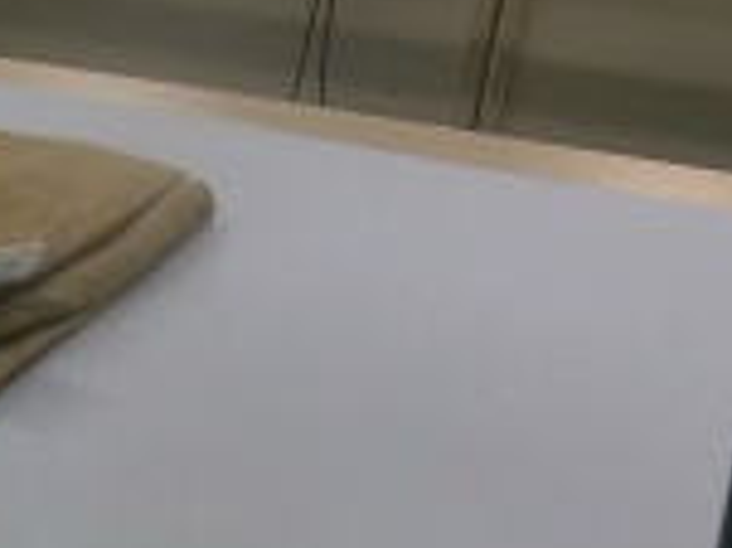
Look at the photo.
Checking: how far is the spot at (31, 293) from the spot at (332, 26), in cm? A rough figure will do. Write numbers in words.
one hundred thirty centimetres
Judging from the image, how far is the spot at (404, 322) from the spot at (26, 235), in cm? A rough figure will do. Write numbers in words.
eleven centimetres
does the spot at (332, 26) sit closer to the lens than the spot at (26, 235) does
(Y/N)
N
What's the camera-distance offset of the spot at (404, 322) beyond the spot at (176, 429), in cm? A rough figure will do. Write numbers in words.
six centimetres
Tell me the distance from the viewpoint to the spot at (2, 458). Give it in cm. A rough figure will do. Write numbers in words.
twenty-three centimetres
